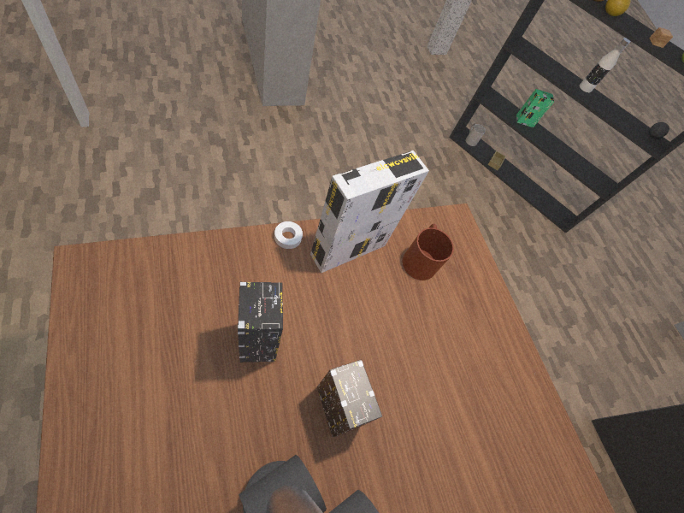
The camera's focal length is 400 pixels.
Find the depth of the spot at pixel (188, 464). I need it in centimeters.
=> It's about 68.4 centimetres away.
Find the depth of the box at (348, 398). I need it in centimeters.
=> It's about 64.6 centimetres away.
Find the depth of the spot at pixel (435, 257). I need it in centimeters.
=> It's about 98.5 centimetres away.
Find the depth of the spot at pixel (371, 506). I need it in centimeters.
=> It's about 48.8 centimetres away.
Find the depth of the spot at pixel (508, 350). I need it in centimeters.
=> It's about 91.8 centimetres away.
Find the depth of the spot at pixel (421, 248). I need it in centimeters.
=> It's about 99.5 centimetres away.
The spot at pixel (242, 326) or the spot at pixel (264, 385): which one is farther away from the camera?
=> The spot at pixel (264, 385), it's more distant.
